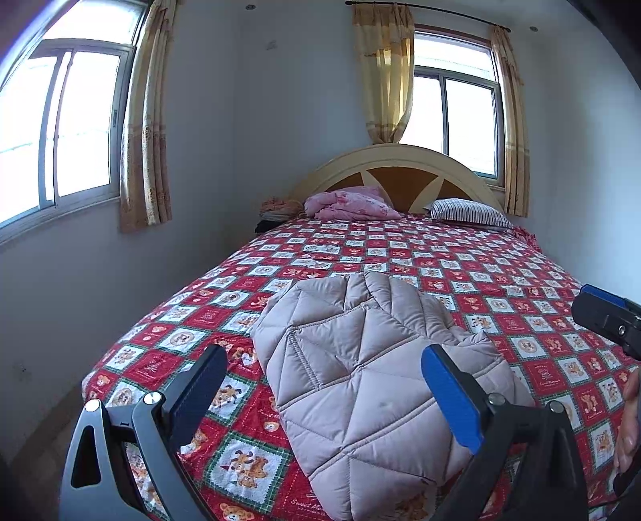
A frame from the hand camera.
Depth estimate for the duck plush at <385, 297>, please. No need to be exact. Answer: Duck plush not visible
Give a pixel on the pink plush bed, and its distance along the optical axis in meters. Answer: Not visible
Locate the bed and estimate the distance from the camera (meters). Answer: <521, 281>, 0.7 metres
